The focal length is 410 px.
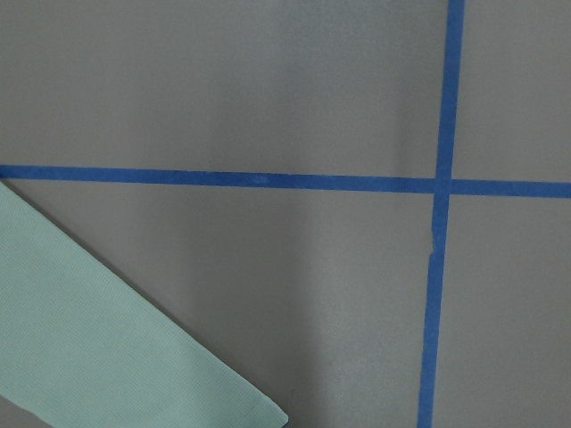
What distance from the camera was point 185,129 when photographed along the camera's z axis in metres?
0.285

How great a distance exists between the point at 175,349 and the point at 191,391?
35 millimetres

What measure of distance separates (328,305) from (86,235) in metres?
0.183

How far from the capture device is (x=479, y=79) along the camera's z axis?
0.259m

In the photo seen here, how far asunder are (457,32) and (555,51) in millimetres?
60

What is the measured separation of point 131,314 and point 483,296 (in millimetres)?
247

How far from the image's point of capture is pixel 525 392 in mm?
276

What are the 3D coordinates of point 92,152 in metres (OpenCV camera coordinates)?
(-0.139, -0.043, 0.295)

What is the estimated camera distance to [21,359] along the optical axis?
31.9 centimetres

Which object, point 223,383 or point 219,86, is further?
point 223,383

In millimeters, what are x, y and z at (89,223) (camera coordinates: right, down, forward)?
(-144, 8, 301)

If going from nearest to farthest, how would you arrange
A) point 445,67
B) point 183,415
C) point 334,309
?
point 445,67 → point 334,309 → point 183,415

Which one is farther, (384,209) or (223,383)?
(223,383)

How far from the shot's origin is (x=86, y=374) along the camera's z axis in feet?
1.028

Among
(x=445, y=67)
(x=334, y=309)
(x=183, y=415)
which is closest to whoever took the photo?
(x=445, y=67)

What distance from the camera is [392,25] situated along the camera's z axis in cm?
26.2

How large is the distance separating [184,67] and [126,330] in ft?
0.637

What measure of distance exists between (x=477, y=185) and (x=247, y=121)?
157 millimetres

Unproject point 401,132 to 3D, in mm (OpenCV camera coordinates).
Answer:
(74, -52, 268)

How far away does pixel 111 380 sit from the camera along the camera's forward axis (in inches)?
12.25

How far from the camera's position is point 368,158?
0.272 metres

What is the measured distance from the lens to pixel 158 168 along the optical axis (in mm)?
290

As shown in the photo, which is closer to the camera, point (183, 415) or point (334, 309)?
point (334, 309)
